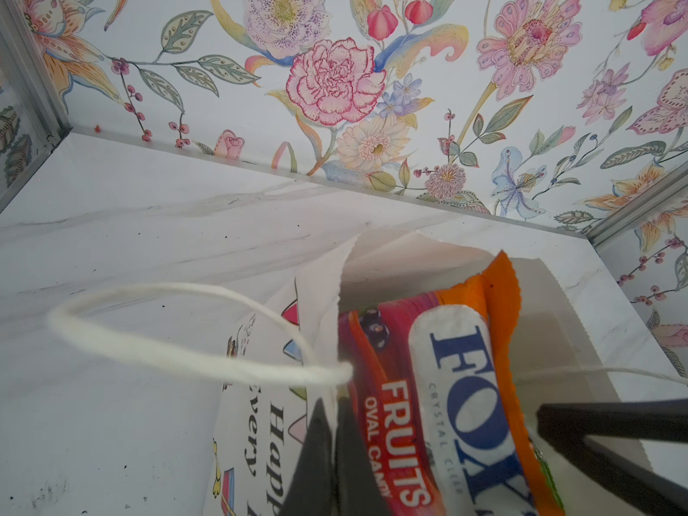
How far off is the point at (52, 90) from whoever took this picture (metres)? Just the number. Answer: 0.429
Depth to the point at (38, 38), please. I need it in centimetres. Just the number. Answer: 38.3
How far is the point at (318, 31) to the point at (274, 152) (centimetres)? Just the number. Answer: 20.6
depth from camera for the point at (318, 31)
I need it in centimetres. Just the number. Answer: 41.5
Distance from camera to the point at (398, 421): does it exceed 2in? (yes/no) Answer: yes
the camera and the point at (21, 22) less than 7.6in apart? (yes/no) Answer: no
